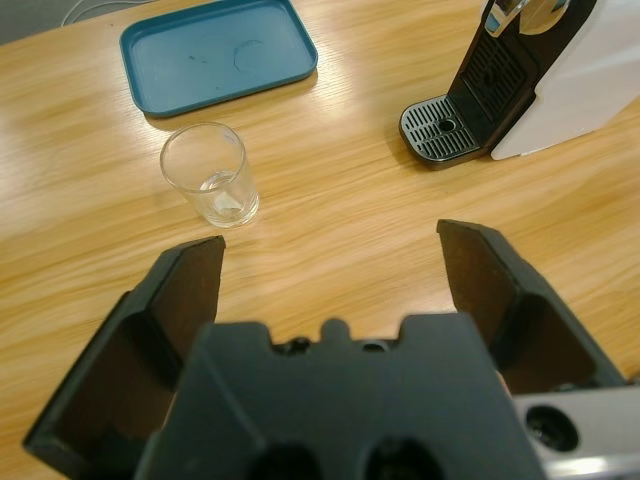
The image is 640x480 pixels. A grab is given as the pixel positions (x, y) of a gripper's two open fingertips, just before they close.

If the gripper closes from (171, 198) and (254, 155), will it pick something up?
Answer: Yes

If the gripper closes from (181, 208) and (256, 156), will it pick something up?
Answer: Yes

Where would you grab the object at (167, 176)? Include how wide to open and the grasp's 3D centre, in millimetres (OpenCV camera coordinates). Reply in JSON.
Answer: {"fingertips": [[166, 190], [251, 149]], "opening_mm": 90, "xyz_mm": [-113, -88, 288]}

